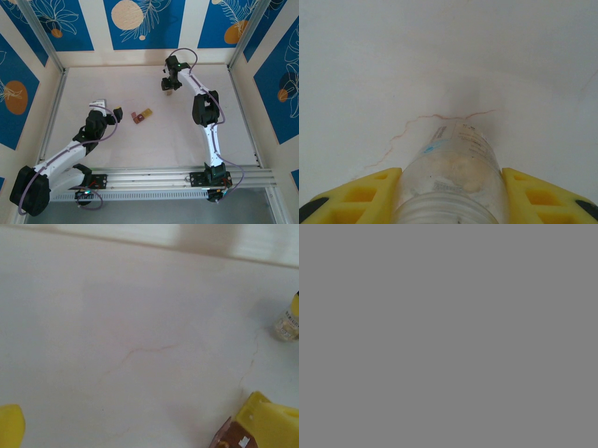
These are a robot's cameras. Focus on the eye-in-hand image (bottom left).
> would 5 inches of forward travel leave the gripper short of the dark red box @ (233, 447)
no
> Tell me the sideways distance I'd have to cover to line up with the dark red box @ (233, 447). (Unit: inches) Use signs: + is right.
+3.9
